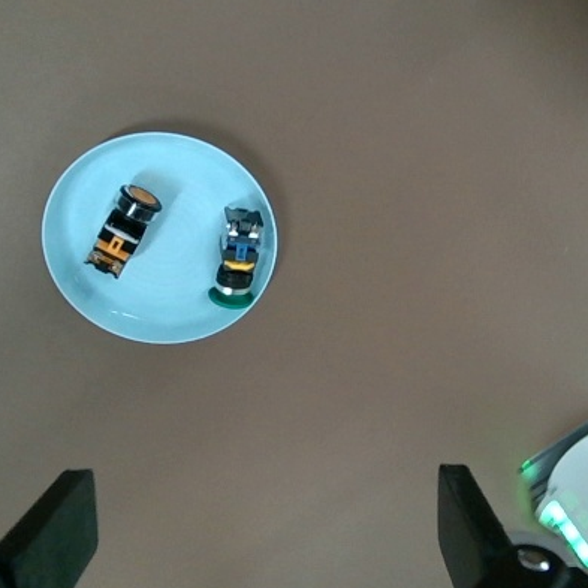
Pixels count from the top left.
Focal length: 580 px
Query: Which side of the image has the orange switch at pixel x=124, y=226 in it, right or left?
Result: Left
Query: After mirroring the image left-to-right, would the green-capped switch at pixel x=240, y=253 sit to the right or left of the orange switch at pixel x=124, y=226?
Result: Left
